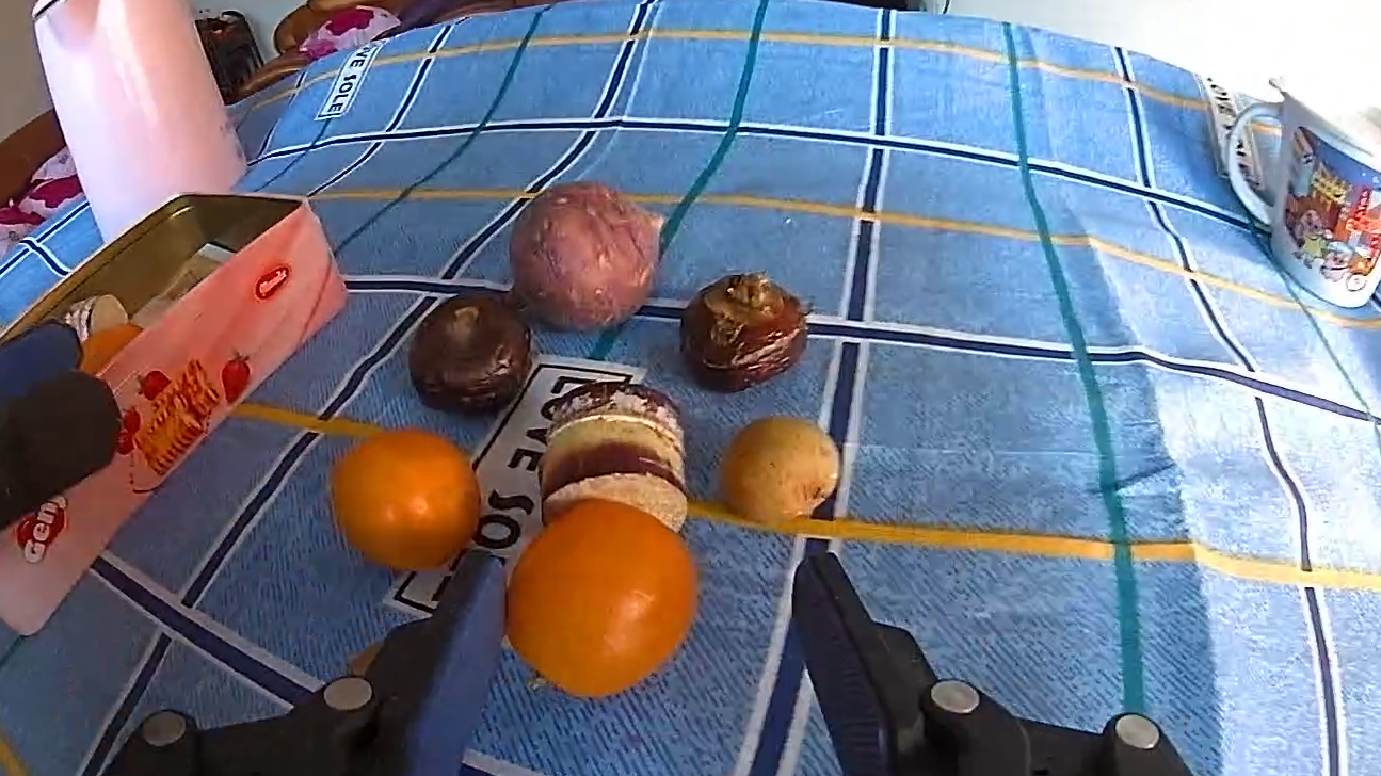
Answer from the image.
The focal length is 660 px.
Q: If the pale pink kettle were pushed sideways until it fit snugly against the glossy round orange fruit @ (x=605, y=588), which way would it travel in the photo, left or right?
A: right
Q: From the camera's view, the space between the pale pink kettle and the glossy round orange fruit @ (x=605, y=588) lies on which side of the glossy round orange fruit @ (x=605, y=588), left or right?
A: left
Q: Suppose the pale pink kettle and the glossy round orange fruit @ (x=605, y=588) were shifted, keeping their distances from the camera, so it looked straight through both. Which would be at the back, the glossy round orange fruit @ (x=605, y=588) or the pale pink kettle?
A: the pale pink kettle
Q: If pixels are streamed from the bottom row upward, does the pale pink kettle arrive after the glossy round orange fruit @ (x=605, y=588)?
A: yes
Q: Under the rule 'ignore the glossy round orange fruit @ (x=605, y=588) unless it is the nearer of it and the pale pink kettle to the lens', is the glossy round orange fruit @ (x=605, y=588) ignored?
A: no
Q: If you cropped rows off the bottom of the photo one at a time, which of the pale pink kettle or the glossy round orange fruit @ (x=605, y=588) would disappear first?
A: the glossy round orange fruit
